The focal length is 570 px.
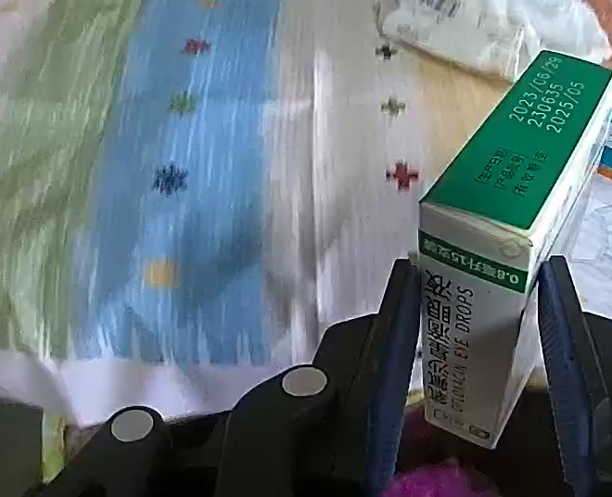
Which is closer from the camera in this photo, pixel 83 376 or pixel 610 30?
pixel 83 376

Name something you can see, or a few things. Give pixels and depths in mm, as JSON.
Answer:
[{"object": "pink scrap", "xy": [437, 495], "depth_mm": 490}, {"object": "striped sheet", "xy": [145, 37], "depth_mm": 406}]

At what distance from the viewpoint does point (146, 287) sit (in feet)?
1.045

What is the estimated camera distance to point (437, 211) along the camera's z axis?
0.347ft

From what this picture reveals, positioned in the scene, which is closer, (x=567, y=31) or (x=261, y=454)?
(x=261, y=454)

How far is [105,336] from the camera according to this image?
0.315m

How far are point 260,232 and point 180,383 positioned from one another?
0.331 feet

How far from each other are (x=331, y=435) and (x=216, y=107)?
0.323 meters

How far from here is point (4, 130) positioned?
363mm

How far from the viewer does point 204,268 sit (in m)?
0.322

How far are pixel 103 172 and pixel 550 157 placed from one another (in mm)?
304

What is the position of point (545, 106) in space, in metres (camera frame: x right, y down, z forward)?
(0.055, -0.033, 0.120)

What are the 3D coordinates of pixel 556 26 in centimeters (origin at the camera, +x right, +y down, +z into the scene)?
(17.6, -15.8, 35.6)

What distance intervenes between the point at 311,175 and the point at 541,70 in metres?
0.226

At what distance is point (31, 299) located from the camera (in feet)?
1.048

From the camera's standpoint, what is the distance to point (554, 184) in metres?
0.103

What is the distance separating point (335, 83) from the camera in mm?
385
